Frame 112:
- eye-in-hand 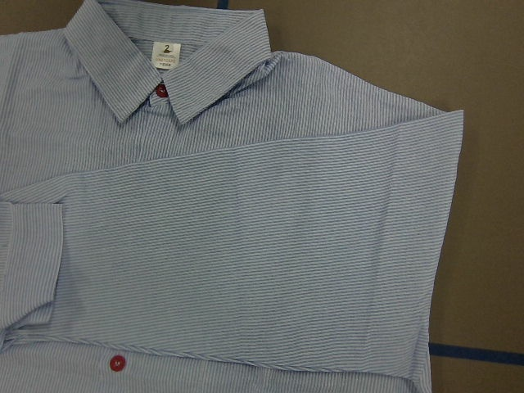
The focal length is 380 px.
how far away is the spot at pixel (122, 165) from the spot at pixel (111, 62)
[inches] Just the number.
3.7
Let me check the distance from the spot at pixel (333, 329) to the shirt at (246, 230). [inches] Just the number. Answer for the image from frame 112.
4.3
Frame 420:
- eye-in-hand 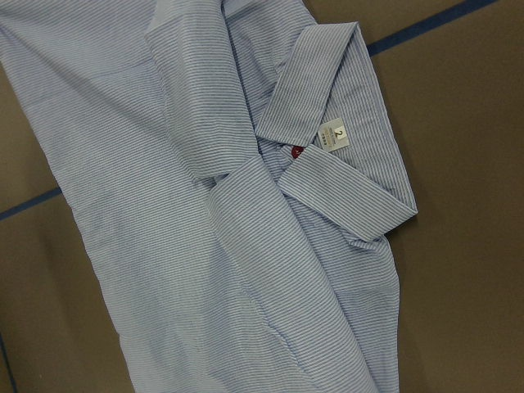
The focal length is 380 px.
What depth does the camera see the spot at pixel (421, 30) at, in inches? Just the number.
11.8
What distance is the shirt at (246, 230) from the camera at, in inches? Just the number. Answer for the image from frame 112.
12.9
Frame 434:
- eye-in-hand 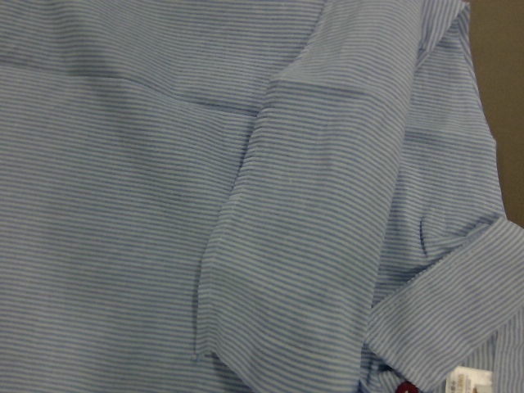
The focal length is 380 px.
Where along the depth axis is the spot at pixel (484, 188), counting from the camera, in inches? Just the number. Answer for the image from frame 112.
12.9
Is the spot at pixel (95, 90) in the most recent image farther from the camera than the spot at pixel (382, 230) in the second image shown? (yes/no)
no
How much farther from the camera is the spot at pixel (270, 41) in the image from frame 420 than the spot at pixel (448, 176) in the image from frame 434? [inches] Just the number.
5.4
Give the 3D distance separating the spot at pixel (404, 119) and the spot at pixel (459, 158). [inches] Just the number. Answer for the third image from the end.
2.3
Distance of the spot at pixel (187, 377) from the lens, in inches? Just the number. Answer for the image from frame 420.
15.4
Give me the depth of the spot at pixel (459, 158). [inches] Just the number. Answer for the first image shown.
13.0
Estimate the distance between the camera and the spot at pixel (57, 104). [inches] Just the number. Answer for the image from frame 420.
16.8
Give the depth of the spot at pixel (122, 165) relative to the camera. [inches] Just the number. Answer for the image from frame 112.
13.3
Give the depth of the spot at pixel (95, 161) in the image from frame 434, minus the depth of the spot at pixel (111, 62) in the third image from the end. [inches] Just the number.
-6.1
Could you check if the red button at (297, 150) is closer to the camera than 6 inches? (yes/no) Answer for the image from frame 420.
no
